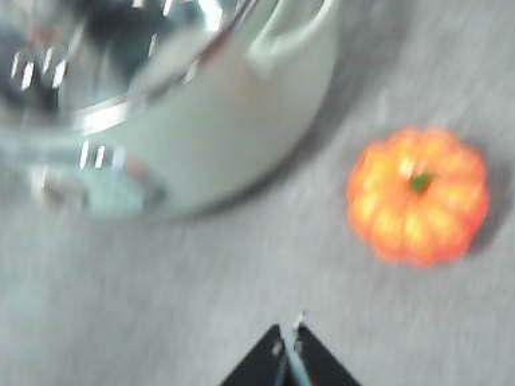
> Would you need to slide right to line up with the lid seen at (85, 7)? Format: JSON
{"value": false}
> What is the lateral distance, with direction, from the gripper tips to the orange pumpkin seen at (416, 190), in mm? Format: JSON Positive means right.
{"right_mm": 73}
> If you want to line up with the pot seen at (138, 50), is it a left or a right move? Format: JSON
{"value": "left"}
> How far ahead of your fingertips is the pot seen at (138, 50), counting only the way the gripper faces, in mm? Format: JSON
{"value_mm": 401}
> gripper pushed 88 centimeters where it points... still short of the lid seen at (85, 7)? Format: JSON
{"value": false}
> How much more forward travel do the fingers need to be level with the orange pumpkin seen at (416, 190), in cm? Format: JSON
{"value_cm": 21.0}
